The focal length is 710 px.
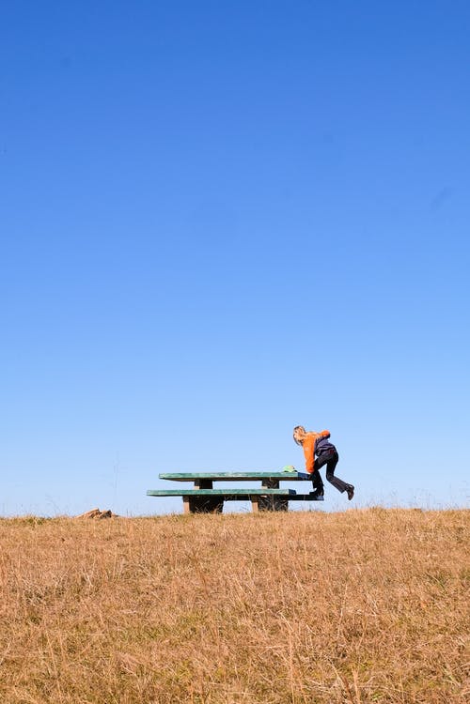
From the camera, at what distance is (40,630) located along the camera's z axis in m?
6.40

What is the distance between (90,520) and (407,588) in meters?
7.90

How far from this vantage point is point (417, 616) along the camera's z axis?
5.91 m

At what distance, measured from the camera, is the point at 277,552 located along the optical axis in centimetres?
848

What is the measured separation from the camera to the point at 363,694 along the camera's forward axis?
4.60 m

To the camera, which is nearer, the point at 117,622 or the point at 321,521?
the point at 117,622

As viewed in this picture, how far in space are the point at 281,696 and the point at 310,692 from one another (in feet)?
0.65

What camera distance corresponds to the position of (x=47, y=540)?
11.0m

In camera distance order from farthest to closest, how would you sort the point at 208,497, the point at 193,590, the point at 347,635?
the point at 208,497
the point at 193,590
the point at 347,635

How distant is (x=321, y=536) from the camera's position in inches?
387

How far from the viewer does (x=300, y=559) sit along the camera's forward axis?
26.5ft

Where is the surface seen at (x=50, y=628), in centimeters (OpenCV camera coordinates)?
(-170, 254, 653)

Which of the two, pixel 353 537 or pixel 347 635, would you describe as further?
pixel 353 537

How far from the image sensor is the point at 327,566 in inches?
309

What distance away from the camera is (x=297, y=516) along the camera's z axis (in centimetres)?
1248

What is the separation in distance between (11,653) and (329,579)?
3.09m

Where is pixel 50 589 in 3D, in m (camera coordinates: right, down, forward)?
(-2.00, 2.57, 7.71)

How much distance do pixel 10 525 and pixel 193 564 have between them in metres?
6.12

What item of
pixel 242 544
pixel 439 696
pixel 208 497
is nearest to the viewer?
pixel 439 696

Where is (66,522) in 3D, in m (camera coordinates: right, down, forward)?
(-3.12, 3.15, 13.12)

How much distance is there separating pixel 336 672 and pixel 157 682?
1.28m

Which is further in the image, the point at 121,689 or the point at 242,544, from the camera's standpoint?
the point at 242,544

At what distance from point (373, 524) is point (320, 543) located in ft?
5.42
